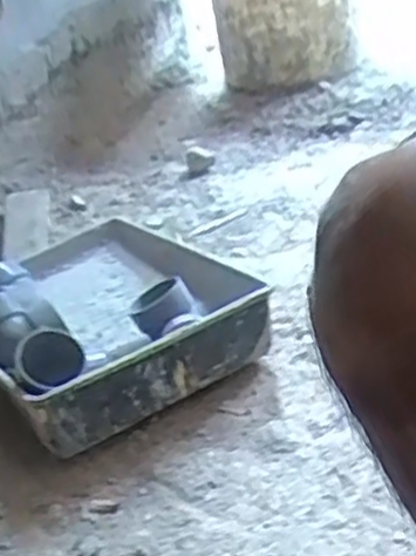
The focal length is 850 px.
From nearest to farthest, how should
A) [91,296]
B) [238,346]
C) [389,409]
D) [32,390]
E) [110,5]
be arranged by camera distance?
[389,409], [32,390], [238,346], [91,296], [110,5]

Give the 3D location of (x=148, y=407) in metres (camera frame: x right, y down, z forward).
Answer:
(-0.058, 0.125, 0.813)

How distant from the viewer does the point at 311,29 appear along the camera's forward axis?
1.602 metres

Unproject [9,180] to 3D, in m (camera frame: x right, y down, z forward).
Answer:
(-0.305, -0.148, 1.337)

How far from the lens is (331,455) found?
2.523 feet

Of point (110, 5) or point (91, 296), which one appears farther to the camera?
point (110, 5)

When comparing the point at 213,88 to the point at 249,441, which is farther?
the point at 213,88

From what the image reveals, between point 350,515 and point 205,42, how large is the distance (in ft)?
4.692

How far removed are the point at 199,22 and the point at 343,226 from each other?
1.709m

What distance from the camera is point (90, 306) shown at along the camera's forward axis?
3.190ft

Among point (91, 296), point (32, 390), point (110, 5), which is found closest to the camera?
point (32, 390)

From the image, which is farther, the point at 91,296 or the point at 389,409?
the point at 91,296

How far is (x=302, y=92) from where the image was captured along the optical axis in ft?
5.241

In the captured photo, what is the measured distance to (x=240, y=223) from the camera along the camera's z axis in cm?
117.6

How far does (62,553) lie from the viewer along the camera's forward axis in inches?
27.74

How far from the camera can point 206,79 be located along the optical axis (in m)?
1.807

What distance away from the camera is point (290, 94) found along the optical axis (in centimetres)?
159.1

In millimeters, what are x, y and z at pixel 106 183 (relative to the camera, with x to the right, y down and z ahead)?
(-160, -145, 1358)

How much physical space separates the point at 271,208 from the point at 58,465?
54.9 centimetres

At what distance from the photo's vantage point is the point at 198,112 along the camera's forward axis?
62.97 inches

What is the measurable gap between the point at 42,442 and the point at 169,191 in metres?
0.607

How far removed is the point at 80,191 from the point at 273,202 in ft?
1.008

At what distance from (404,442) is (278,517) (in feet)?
1.264
